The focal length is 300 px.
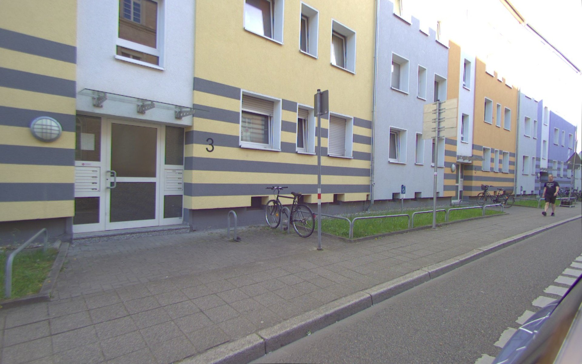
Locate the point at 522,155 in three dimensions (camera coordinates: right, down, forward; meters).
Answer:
(16.76, -1.60, 21.40)

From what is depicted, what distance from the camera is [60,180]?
16.4ft

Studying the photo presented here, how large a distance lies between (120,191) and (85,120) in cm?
141

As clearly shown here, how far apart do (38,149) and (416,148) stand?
12.4 m

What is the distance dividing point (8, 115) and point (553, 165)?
33.7 metres

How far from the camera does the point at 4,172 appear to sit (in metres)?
4.57

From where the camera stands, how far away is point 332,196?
9.57 meters

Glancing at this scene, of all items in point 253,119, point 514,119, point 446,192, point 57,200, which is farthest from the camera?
point 514,119

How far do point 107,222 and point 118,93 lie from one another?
2497 millimetres

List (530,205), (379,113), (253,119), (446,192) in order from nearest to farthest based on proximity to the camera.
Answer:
1. (253,119)
2. (379,113)
3. (446,192)
4. (530,205)

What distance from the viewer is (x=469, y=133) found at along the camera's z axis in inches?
640

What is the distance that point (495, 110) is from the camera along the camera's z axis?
1814 cm

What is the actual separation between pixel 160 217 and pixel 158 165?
1079 millimetres

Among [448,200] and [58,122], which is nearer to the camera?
[58,122]

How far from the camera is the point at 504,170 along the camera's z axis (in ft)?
63.6

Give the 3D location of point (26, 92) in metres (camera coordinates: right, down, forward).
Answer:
(-4.07, -1.29, 4.70)

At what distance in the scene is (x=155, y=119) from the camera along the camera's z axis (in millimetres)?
6054

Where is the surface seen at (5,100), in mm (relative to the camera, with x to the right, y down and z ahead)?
(-4265, -1138, 4548)

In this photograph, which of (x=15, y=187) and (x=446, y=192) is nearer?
(x=15, y=187)

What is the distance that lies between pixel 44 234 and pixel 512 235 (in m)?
10.3

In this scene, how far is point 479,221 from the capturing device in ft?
32.2

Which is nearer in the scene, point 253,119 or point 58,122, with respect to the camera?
point 58,122

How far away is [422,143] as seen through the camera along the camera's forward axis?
13359 mm
